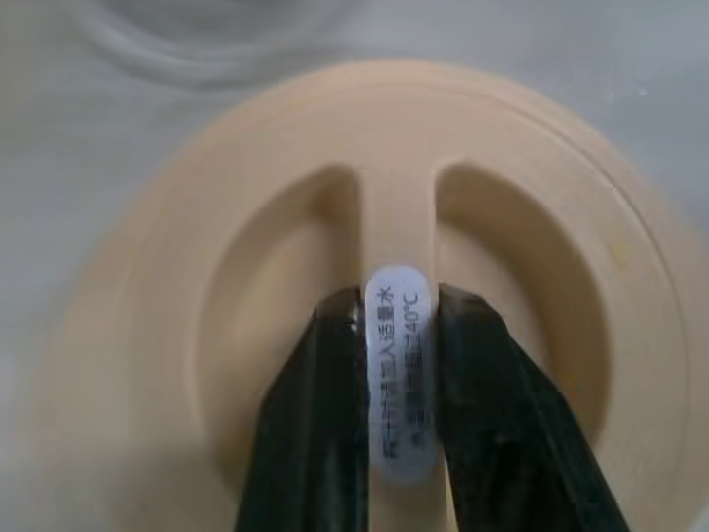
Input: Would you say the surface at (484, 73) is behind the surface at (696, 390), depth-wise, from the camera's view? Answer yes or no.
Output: Yes
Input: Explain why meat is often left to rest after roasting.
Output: Resting lets the juices settle back into the meat, so less is lost when it is carved.
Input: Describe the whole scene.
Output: A black two-fingered gripper is closed around the raised central bar of a round beige lid-like object, with a recess on each side of the bar. A white label with printed Chinese characters is stuck on the bar. The object rests on a pale grey surface, and part of a clear round item is blurred at the top left.
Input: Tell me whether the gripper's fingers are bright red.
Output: No, the gripper's fingers are black.
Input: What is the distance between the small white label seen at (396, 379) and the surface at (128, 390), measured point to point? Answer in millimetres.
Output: Approx. 53 millimeters
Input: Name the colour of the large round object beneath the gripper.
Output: Beige or light tan
